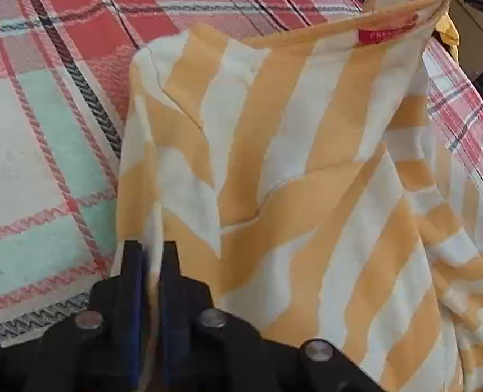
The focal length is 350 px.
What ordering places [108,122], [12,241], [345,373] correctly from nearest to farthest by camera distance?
[345,373], [12,241], [108,122]

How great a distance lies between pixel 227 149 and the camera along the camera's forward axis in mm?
173

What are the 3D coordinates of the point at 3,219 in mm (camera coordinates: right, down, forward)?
(-99, 12, 120)

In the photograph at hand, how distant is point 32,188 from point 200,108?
0.302 feet

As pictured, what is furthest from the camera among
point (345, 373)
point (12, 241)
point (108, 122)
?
point (108, 122)

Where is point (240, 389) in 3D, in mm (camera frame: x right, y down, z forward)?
(2, 38, 61)

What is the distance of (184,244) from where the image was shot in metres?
0.14

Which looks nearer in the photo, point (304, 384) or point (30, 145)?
point (304, 384)

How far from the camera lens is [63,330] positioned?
6.7 centimetres

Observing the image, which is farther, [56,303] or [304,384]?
[56,303]

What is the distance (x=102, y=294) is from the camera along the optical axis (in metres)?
0.09

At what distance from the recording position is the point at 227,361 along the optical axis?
69 mm

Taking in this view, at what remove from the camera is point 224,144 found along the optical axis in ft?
0.57

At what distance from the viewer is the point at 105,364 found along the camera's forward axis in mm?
64

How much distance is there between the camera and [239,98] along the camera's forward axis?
186mm

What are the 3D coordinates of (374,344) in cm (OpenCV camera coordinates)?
(8.5, 8.8, 18.5)

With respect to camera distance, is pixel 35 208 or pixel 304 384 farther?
pixel 35 208

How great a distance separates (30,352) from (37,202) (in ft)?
0.28

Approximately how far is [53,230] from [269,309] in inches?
3.87

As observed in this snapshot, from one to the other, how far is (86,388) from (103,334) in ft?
0.05

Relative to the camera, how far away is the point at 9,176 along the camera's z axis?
128 mm

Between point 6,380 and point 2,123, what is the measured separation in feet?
0.43

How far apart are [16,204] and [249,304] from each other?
109 mm
